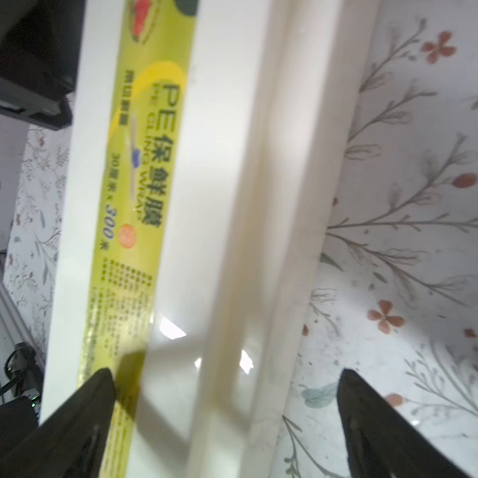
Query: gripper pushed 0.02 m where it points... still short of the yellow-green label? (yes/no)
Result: Yes
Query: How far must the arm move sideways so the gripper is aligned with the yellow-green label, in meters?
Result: Left: 0.022 m
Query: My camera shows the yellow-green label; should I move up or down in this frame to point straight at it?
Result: Up
